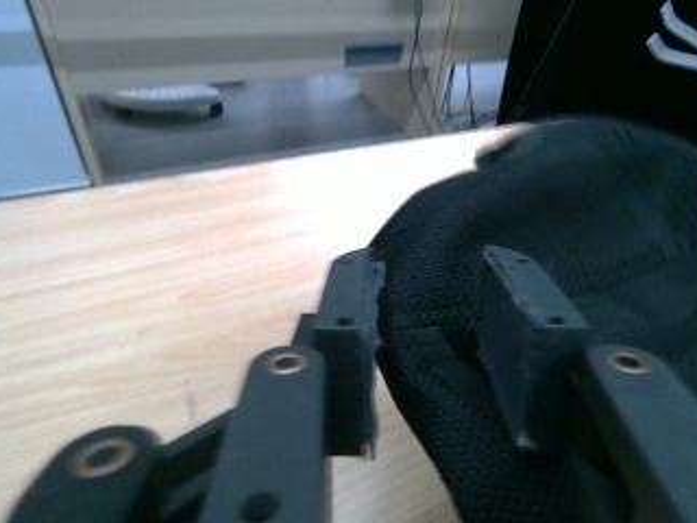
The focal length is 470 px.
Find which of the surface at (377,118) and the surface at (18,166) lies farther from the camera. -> The surface at (377,118)
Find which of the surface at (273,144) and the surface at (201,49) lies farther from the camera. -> The surface at (273,144)
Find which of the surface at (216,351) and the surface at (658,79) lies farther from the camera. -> The surface at (658,79)
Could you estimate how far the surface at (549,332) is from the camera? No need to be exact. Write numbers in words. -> Seven centimetres
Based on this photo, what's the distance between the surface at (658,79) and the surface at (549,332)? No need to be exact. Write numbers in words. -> One hundred forty centimetres
